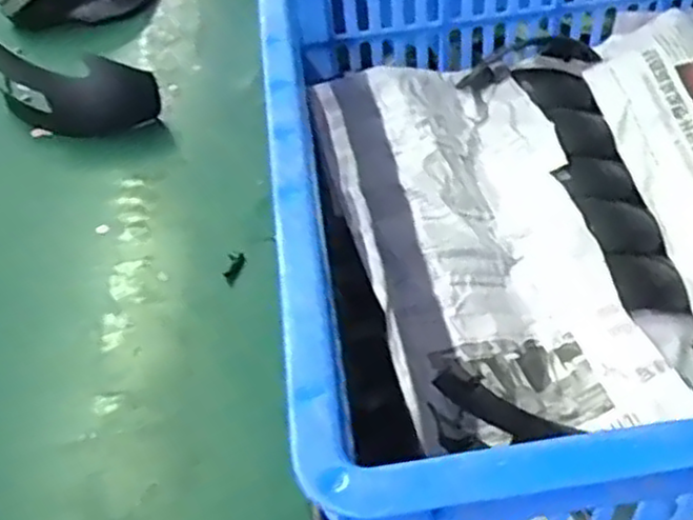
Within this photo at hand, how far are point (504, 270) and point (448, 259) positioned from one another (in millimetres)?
43

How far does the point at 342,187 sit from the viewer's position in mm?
553

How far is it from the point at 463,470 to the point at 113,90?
34.2 cm

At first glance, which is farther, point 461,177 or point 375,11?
point 375,11

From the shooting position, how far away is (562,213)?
0.528m

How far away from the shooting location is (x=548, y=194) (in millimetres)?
541

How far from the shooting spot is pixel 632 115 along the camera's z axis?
0.582 metres

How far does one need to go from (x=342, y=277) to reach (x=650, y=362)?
7.98 inches

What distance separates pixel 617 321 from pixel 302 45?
1.074 ft

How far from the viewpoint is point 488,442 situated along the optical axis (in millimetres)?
429

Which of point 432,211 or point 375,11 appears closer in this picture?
point 432,211

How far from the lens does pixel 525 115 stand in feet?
1.937

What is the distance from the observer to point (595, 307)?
488 millimetres

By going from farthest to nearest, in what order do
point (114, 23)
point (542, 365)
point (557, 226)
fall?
point (114, 23) → point (557, 226) → point (542, 365)

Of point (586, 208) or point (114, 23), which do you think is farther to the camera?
point (114, 23)

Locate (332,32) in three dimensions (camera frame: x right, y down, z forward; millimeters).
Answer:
(-11, -185, 625)

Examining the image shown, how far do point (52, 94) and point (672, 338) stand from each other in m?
0.421

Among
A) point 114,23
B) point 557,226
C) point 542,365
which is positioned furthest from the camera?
point 114,23

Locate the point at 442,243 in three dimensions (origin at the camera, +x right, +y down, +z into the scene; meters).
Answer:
(0.065, -0.011, 0.517)

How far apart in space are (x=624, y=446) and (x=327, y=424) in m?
0.106

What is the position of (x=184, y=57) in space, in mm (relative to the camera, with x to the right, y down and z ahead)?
(-117, -147, 562)

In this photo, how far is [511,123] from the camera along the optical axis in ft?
1.944

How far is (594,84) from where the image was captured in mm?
611
